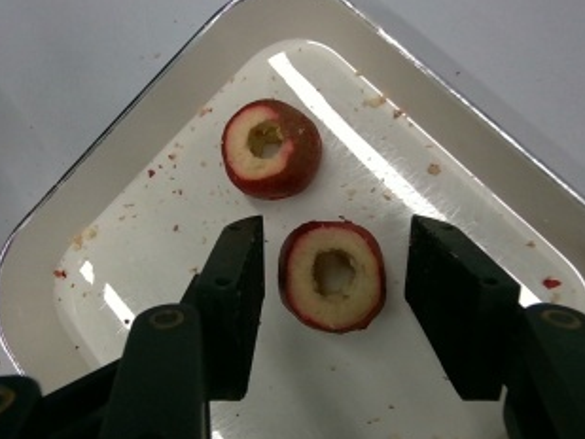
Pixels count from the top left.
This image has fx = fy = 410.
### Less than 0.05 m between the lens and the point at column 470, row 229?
no

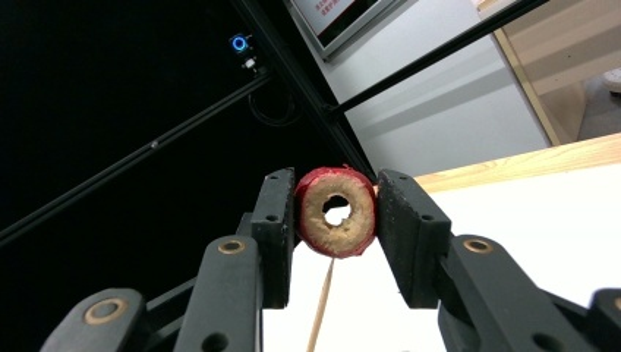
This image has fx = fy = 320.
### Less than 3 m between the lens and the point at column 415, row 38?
yes

